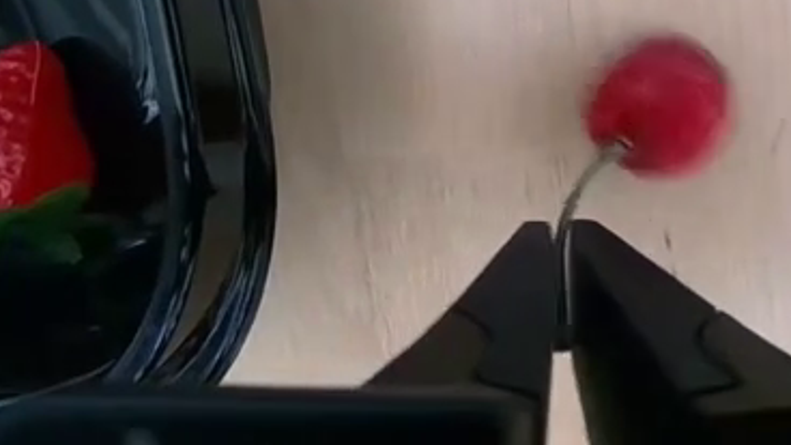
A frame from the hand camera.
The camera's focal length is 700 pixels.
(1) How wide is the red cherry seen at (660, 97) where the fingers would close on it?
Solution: It's about 2.2 cm across.
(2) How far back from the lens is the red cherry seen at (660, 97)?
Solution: 11.2 cm or so.
